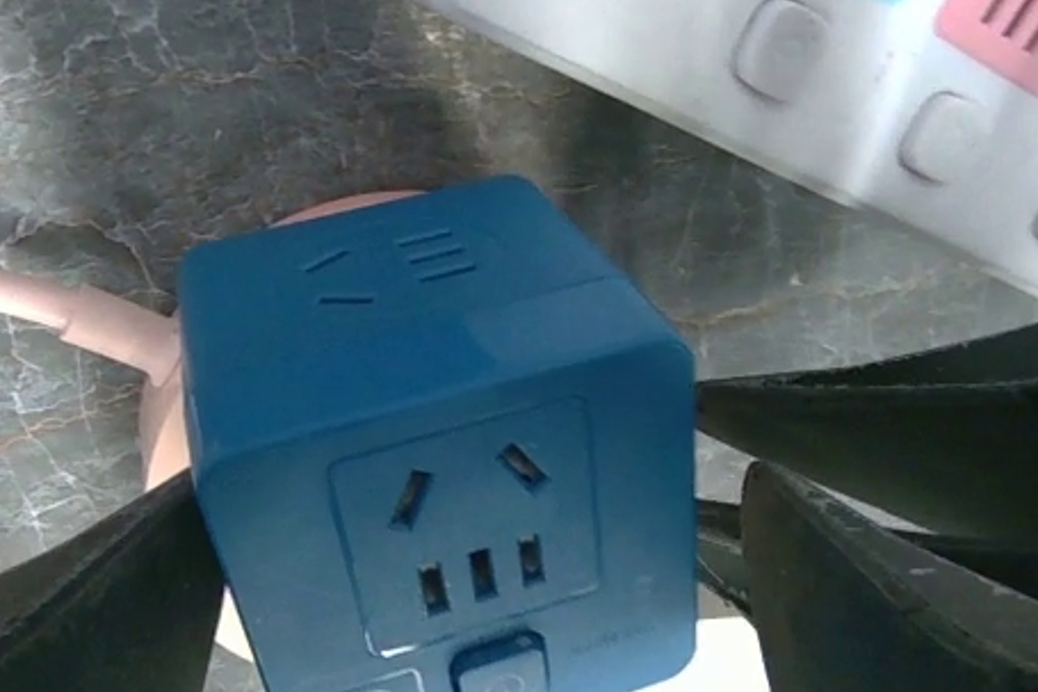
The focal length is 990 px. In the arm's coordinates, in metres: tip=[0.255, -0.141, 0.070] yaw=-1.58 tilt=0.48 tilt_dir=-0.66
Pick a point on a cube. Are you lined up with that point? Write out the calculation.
Cube: pixel (436, 478)
Spot straight below the gripper: (481, 489)
Error right in the image: about -0.013 m
Error up in the image: about 0.021 m
Image right, in the arm's axes = (cos(yaw), sin(yaw)) = (cos(-1.58), sin(-1.58)) = (-0.009, -1.000)
Image up, in the arm's axes = (-sin(yaw), cos(yaw)) = (1.000, -0.009)
Move = error right * image right + error up * image up = -0.013 * (-0.009, -1.000) + 0.021 * (1.000, -0.009) = (0.021, 0.013) m
Target = tip + move = (0.255, -0.141) + (0.021, 0.013) = (0.276, -0.128) m
Distance to move = sqrt(0.021^2 + 0.013^2) = 0.025 m
Lined up (within 0.02 m)? 0.025 >= 0.02, so no
